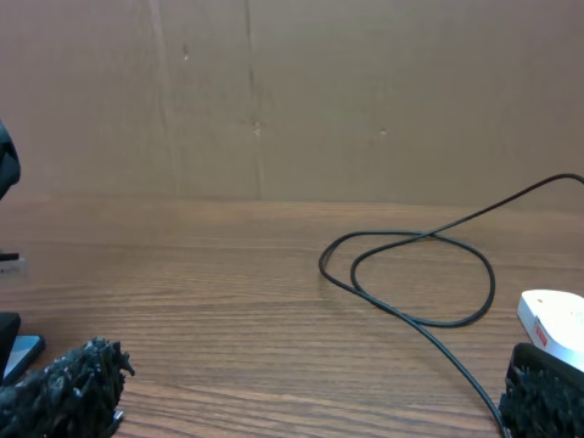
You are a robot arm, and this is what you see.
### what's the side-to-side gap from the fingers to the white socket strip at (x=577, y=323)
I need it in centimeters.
right by 19.3 cm

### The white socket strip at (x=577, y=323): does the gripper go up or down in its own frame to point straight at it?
down

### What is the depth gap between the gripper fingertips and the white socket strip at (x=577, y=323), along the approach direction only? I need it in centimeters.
approximately 16.3 cm

